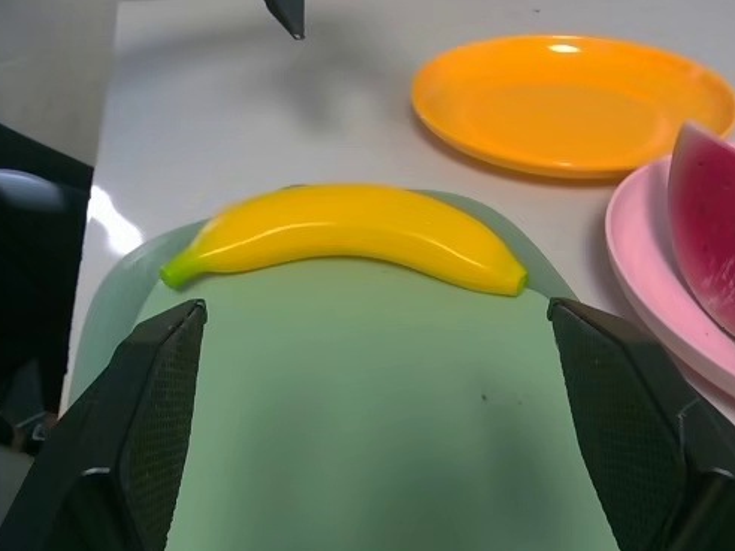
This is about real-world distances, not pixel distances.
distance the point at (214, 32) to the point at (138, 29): 0.081 meters
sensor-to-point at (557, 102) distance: 0.399 meters
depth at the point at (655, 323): 0.230 meters
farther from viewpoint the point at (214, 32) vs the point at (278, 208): the point at (214, 32)
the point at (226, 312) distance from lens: 0.262 meters
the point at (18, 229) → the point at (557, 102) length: 0.449 meters
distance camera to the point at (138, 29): 0.553 meters
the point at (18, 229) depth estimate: 0.496 meters
